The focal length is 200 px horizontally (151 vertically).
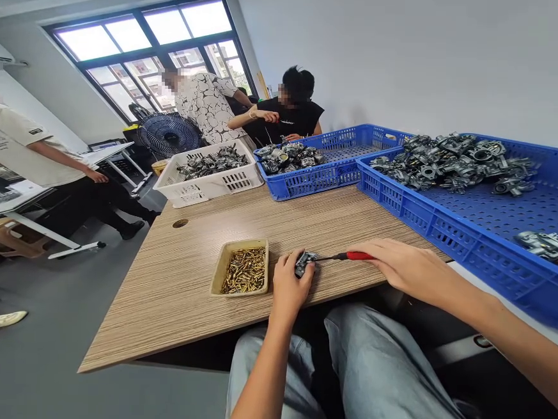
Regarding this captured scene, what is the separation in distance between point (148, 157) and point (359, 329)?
5.01 meters

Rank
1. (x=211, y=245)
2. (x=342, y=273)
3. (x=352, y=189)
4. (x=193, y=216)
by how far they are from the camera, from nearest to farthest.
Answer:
(x=342, y=273), (x=211, y=245), (x=352, y=189), (x=193, y=216)

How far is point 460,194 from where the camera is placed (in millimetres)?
571

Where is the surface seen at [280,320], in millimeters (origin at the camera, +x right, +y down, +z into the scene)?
(3, 253, 357)

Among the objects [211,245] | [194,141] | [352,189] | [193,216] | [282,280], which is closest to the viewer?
[282,280]

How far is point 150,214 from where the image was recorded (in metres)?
2.10

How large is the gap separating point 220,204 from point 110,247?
6.489 feet

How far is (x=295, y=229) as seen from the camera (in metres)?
0.61

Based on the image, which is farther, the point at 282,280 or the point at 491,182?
the point at 491,182

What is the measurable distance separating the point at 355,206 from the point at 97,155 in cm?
375.9

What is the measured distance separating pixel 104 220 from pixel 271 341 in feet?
8.81

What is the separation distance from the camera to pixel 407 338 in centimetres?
53.2

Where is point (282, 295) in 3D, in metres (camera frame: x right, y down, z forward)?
(0.006, 0.216, 0.392)

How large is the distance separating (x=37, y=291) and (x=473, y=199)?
10.131 feet

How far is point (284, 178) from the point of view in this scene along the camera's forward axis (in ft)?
2.25

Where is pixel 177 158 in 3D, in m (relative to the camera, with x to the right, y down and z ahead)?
(-0.612, -0.409, 1.229)

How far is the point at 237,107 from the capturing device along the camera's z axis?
1.80 m

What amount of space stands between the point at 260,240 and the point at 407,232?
1.257 ft

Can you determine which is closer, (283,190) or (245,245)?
(245,245)

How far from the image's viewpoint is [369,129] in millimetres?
982

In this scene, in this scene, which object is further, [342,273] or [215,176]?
[215,176]

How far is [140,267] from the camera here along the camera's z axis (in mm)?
621

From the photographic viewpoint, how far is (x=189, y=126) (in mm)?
1705
